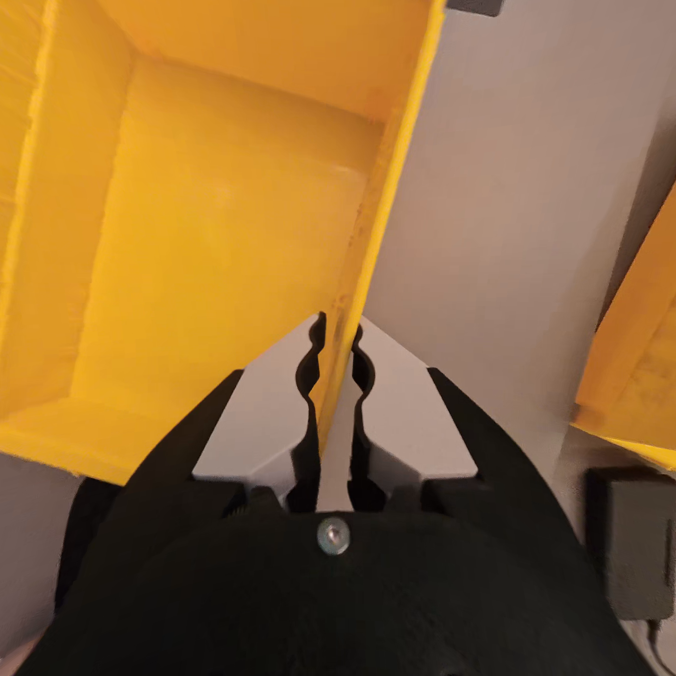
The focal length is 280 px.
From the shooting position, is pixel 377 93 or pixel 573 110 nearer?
pixel 377 93

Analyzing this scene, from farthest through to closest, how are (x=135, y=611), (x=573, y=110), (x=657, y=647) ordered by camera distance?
(x=657, y=647) → (x=573, y=110) → (x=135, y=611)

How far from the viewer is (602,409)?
0.672 feet

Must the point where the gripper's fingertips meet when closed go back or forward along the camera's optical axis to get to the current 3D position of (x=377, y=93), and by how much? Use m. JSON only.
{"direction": "forward", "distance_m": 0.025}

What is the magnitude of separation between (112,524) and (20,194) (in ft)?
0.675

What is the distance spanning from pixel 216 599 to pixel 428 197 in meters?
0.233

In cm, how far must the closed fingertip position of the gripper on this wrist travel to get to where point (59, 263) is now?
19.2

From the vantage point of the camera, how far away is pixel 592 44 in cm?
19.4

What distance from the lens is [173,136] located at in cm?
20.4

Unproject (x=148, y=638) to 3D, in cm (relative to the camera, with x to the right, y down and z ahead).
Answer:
(-2.7, 4.2, 4.0)

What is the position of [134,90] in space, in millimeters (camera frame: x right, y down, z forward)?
(-144, -175, 200)

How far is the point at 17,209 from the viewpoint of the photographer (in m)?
0.160

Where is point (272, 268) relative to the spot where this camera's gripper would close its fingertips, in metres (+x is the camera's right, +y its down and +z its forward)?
(-0.048, -0.039, 0.060)

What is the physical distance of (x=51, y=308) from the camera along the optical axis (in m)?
0.194

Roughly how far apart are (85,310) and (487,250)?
1.008 ft

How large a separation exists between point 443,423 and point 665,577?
0.347 metres

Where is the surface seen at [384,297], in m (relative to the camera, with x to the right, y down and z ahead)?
(0.035, -0.031, 0.215)

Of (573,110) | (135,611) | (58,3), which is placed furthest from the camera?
(573,110)

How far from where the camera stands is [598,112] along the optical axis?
7.81 inches

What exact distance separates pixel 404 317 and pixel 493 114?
0.155 metres

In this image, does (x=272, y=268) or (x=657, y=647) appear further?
(x=657, y=647)

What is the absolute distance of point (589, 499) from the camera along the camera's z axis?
0.254m

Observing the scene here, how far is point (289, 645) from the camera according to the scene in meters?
0.039

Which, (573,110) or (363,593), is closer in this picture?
(363,593)

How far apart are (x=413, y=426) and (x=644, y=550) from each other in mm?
326

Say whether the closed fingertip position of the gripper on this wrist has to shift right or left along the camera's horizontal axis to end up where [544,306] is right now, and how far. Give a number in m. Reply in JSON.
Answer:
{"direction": "right", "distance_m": 0.156}

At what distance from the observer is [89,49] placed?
0.559 ft
